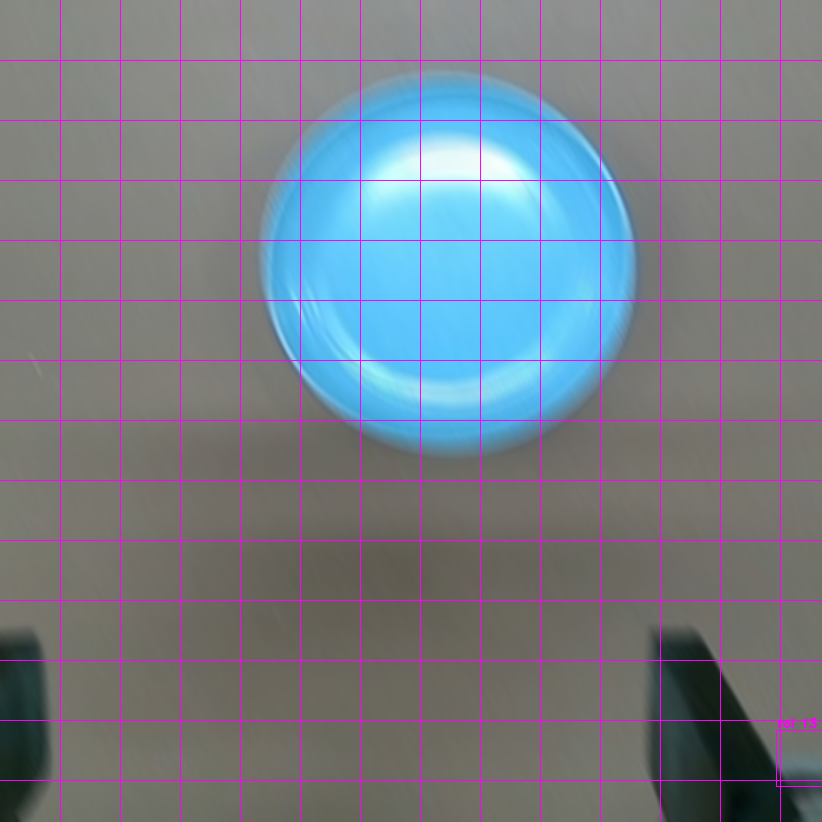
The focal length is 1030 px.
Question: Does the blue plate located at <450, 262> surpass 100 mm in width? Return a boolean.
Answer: true

